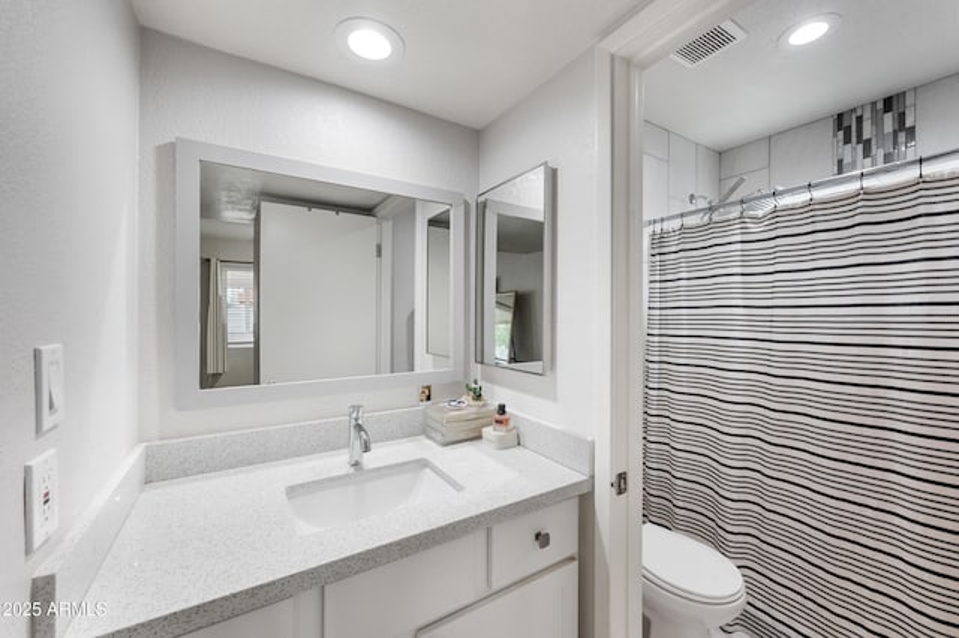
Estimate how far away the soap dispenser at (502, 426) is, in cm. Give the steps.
Endpoints: (500, 403), (500, 449)
Real span ≈ 16.9 cm
Span in pixels = 449 − 403 = 46 px
Focal length ≈ 390 px
Distance = focal length × real span ÷ span in pixels = 390 × 16.9 ÷ 46 = 143.3 cm
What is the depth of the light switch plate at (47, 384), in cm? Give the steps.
Endpoints: (48, 344), (50, 431)
Real span ≈ 13.3 cm
Span in pixels = √((50 − 48)² + (431 − 344)²) = 87 px
Distance = focal length × real span ÷ span in pixels = 390 × 13.3 ÷ 87 = 59.6 cm
